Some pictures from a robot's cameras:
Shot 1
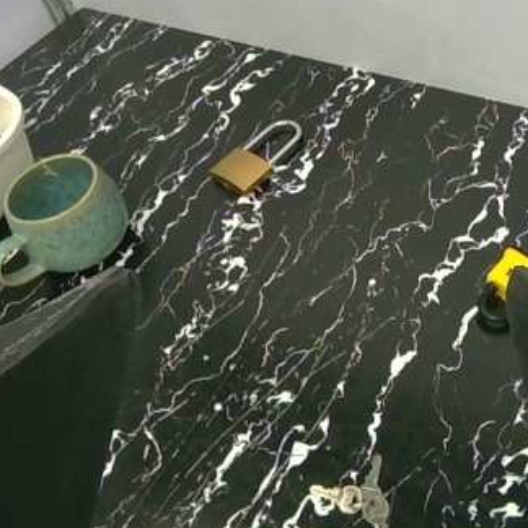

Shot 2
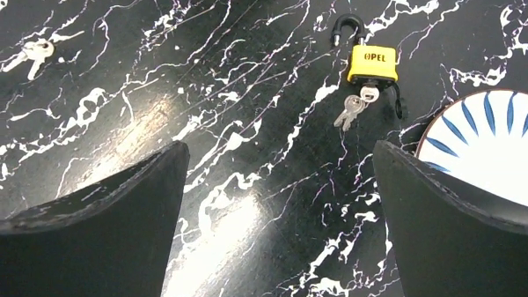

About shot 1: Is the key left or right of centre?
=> right
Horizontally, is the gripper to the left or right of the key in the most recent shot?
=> left
